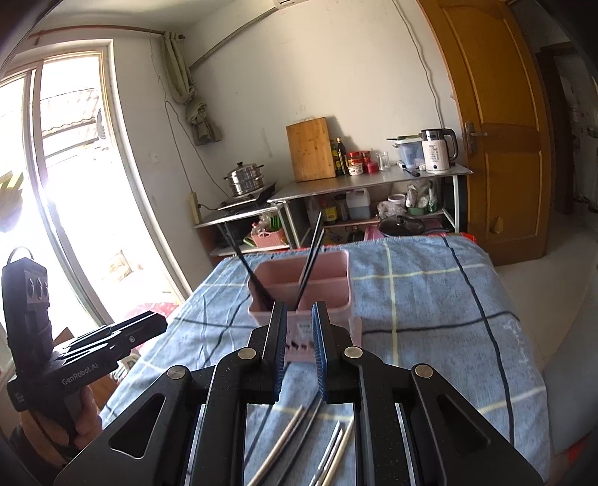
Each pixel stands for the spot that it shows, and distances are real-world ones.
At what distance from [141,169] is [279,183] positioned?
1.05 meters

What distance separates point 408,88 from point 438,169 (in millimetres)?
698

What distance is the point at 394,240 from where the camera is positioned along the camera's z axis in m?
0.57

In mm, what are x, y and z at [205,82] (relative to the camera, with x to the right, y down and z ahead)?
(-793, -1441, 1457)

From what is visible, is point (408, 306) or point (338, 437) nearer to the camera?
point (338, 437)

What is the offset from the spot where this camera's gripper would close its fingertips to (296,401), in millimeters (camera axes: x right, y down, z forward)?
(-2, 175, 145)

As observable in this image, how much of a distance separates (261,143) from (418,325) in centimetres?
171.6

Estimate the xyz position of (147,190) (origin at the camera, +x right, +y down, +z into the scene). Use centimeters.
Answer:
(-98.3, -39.7, 123.1)

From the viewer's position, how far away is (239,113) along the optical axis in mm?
1564

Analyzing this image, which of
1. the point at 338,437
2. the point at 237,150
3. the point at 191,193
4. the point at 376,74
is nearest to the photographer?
the point at 338,437

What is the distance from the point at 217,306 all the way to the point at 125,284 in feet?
11.94

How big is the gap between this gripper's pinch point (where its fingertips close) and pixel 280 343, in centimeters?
3.9

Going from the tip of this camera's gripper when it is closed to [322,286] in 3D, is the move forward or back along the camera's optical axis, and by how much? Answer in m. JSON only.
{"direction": "forward", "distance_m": 0.188}

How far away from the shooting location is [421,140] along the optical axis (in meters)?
1.10

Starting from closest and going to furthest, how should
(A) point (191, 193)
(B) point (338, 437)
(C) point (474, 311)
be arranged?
(B) point (338, 437)
(C) point (474, 311)
(A) point (191, 193)

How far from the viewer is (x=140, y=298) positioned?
7.779 feet

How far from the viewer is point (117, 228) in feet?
8.45

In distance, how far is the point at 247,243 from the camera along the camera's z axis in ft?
5.22

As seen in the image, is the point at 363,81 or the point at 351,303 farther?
the point at 363,81

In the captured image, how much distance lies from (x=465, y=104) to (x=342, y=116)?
858mm

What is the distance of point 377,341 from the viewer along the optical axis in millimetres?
330

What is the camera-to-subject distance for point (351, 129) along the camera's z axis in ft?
4.67

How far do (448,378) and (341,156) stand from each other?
4.976ft

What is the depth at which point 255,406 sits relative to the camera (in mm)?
280

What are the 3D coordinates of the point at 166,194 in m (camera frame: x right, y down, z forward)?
(-0.904, -0.392, 1.373)

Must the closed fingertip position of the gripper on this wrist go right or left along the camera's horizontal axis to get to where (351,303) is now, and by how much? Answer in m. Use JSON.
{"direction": "right", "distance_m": 0.069}

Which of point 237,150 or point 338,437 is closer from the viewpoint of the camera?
point 338,437
